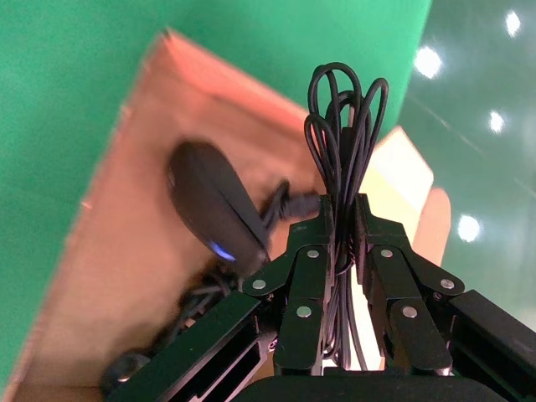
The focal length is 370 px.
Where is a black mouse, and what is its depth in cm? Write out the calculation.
Pixel: (211, 205)
Endpoints: (186, 225), (246, 191)
Apparent size = sqrt((246 - 186)**2 + (225 - 191)**2) = 69 px
Physical size ~ 4.8 cm
Depth = focal length * physical size / apparent size = 370 * 4.8 / 69 = 25.7 cm
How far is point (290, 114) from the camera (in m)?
0.284
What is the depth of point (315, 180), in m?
0.333
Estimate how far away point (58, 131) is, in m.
0.221
